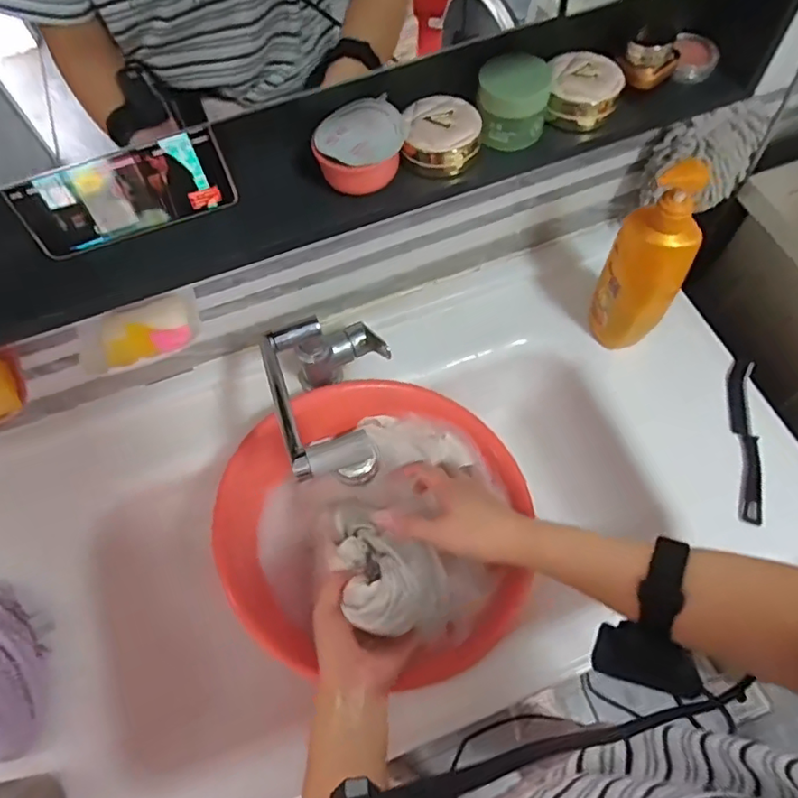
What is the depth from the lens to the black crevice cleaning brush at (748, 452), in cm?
67.0
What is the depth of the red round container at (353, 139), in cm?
48.9
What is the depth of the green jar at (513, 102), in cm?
49.5
